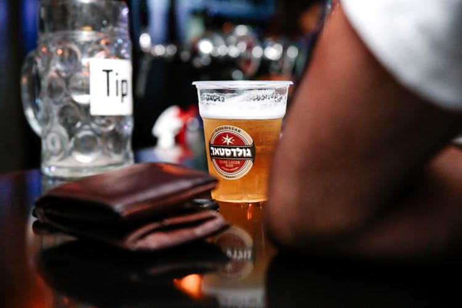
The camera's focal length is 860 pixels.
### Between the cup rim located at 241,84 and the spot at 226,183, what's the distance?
90 mm

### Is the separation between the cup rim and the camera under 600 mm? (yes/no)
No

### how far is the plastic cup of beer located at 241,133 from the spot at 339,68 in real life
204 mm

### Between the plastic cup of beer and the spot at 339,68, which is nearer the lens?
The spot at 339,68

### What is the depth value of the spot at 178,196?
632 mm

